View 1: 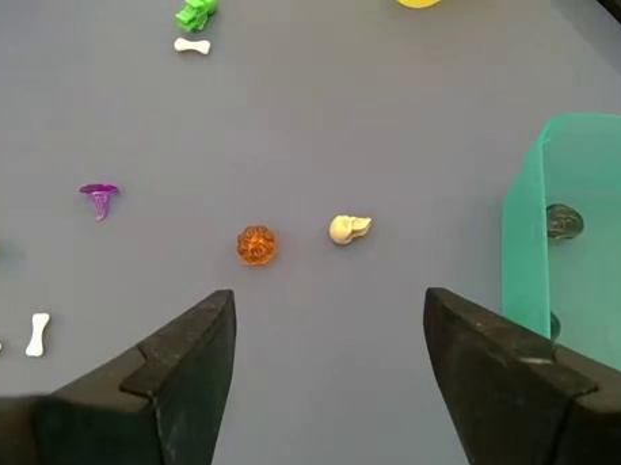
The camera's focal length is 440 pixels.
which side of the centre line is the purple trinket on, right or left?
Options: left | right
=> left
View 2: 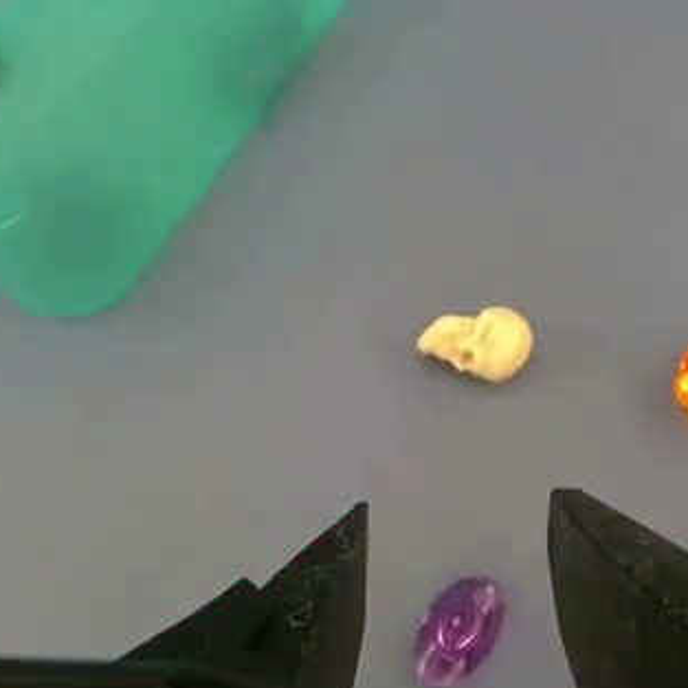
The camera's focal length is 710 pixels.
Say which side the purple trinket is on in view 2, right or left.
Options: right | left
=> right
